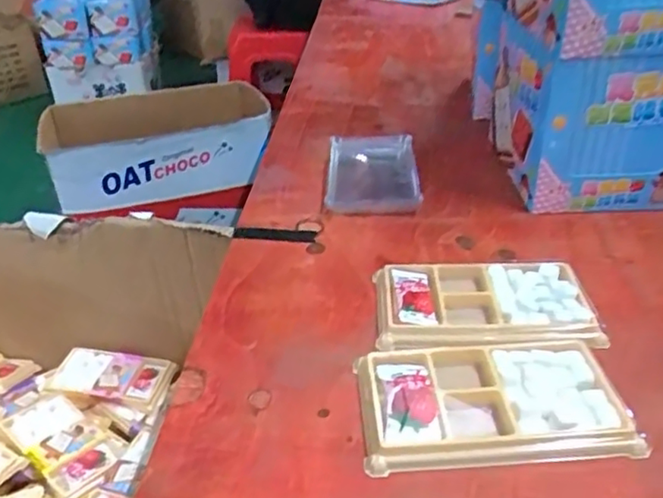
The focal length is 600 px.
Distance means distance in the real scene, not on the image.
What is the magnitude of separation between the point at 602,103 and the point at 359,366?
276 mm

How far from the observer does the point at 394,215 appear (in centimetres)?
52.2

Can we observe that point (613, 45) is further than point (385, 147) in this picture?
No

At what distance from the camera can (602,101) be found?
45.0cm

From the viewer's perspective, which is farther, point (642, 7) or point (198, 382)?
point (642, 7)

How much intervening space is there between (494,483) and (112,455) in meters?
0.460

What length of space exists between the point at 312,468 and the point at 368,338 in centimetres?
10.1

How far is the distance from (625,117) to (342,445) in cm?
33.1

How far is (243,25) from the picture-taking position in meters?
2.604

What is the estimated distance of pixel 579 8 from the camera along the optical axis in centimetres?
40.1

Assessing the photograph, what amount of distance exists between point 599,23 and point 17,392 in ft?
2.326

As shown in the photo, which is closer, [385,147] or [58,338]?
[385,147]

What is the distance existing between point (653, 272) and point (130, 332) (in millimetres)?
617

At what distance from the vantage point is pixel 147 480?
0.299m

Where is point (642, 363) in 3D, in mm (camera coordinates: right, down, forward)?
(185, 68, 360)

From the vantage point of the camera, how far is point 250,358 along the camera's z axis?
37.4cm

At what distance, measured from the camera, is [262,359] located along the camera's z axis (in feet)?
1.224

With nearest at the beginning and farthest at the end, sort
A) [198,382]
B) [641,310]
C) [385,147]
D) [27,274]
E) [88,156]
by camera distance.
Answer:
[198,382] < [641,310] < [385,147] < [27,274] < [88,156]

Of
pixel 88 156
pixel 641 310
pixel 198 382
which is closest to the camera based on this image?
pixel 198 382

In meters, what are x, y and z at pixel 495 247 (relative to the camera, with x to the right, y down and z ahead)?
(0.128, -0.001, 0.469)

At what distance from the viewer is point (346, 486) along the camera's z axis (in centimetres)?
29.4

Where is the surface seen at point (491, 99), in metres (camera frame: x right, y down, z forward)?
(0.176, -0.165, 0.664)

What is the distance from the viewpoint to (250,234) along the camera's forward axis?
50.2cm
